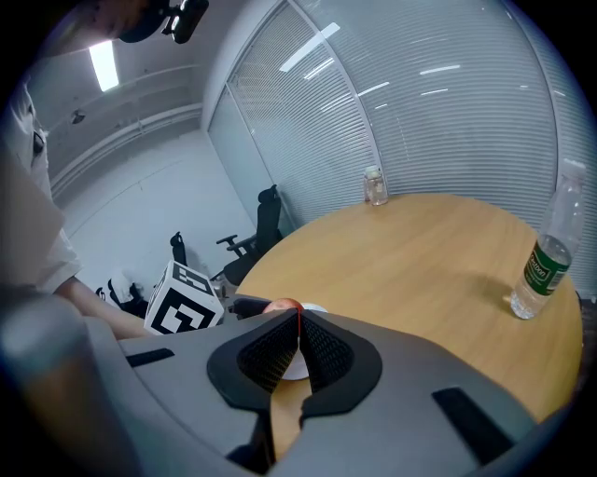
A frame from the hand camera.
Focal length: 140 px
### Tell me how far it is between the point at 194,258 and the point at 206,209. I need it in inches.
around 31.2 inches

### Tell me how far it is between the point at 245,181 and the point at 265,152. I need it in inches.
around 24.9 inches

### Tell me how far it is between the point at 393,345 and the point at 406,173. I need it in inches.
around 35.4 inches

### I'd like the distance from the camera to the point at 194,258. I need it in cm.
around 188.3 centimeters

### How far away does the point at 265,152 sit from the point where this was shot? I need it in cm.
around 124.3 centimeters

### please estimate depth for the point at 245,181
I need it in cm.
around 173.8 centimeters

